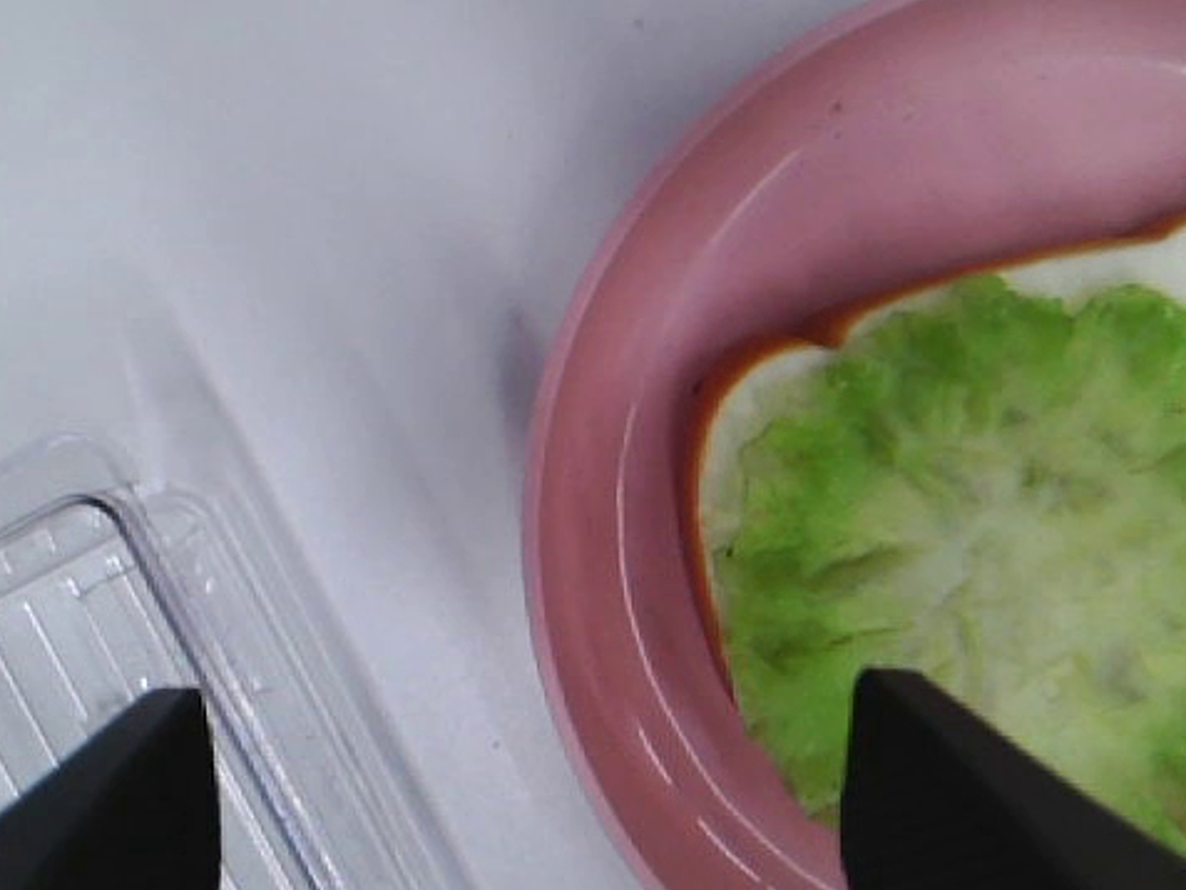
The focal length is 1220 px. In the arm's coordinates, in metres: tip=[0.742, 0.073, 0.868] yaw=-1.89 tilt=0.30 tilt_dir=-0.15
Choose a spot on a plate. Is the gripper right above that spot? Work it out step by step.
Plate: pixel (1040, 100)
Spot straight below the gripper: (537, 571)
Offset right in the image ≈ 0.095 m
Offset up in the image ≈ 0.091 m
Image right, in the arm's axes = (cos(yaw), sin(yaw)) = (cos(-1.89), sin(-1.89)) = (-0.314, -0.949)
Image up, in the arm's axes = (-sin(yaw), cos(yaw)) = (0.949, -0.314)
Move = offset right × image right + offset up × image up = 0.095 × (-0.314, -0.949) + 0.091 × (0.949, -0.314) = (0.057, -0.119) m
Target = tip + move = (0.742, 0.073) + (0.057, -0.119) = (0.799, -0.046) m
Length of the move = √(0.057² + (-0.119)²) = 0.132 m
Lined up (within 0.02 m)? 0.132 ≥ 0.02, so no
